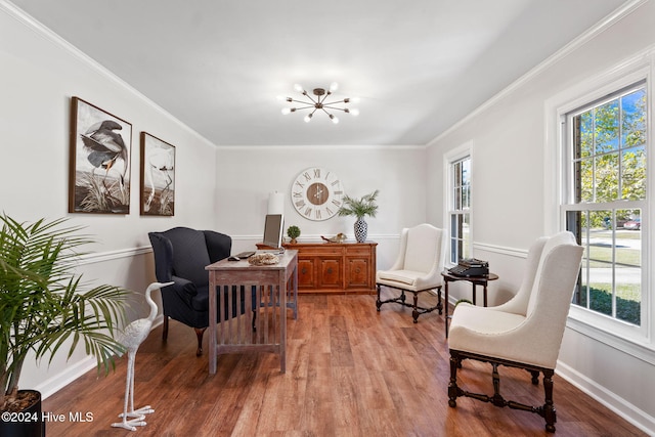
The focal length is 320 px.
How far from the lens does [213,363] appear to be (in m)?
2.35

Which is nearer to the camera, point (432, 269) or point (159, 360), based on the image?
point (159, 360)

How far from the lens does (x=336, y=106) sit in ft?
11.4

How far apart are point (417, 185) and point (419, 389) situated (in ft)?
12.2

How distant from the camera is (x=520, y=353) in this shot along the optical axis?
1.77 m

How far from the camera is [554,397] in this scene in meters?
2.04

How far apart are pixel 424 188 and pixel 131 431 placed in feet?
15.7

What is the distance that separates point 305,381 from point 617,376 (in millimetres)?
1917

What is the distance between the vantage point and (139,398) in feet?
6.61

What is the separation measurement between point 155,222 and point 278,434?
2573mm

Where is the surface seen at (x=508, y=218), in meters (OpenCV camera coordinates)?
(1.72, 0.00, 3.02)

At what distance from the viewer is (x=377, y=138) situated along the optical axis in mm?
4801

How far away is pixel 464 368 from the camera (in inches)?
95.6

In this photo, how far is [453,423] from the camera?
5.83 ft

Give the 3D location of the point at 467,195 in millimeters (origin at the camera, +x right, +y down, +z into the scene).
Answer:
(1787, -288, 4062)

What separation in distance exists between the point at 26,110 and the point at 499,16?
294 cm

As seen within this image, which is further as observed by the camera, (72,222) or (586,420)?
(72,222)

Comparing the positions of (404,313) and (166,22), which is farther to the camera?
(404,313)

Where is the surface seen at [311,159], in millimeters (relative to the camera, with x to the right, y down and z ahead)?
(-262, -980, 5242)

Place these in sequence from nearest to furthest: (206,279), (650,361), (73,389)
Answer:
(650,361), (73,389), (206,279)

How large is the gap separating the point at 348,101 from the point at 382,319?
7.75ft

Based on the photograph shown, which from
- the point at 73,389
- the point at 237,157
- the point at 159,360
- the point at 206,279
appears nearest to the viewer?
the point at 73,389

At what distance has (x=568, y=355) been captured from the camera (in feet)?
7.48
